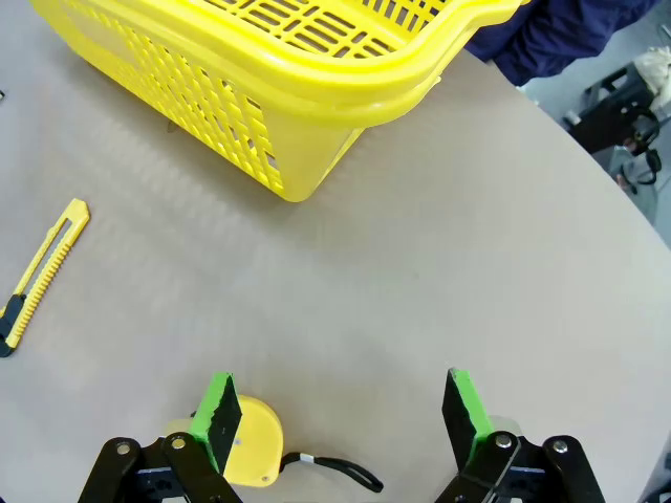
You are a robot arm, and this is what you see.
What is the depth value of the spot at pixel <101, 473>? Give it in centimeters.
About 7.1 centimeters.

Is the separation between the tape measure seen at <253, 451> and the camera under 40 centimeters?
Yes.

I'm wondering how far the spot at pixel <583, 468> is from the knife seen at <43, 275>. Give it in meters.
About 0.318 meters.

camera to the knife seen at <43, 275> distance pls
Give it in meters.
About 0.222 meters.

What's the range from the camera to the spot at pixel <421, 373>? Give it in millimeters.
About 254 millimeters.

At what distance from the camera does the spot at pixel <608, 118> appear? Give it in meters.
About 1.266 meters.

